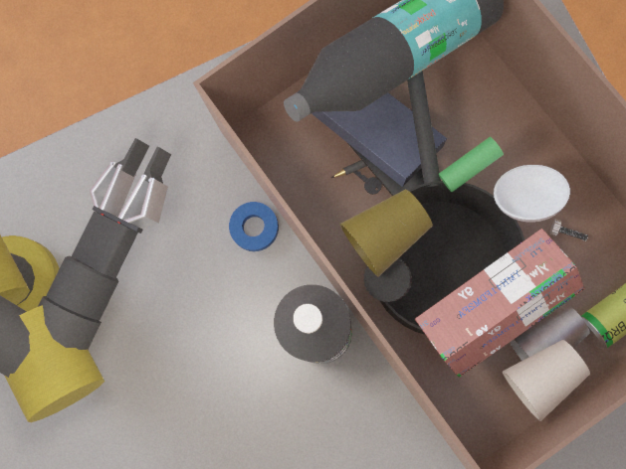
Of the spot at (574, 8) and the cylinder at pixel (471, 164), the one with the larger depth is the spot at (574, 8).
Looking through the camera, the cup at pixel (551, 332) is about 3.7 ft away.
As the crow flies, the spot at (262, 247) to the cylinder at pixel (471, 164) is 1.1 ft.
distance from the spot at (233, 223) to the cup at pixel (551, 332) is roughly 1.5 ft
The Euclidean distance from the spot at (68, 76) to the spot at (100, 354) measures 3.8 ft.
The spot at (100, 354) is at a depth of 4.1 ft.
The range from the camera to the spot at (262, 247) is 4.0 ft.
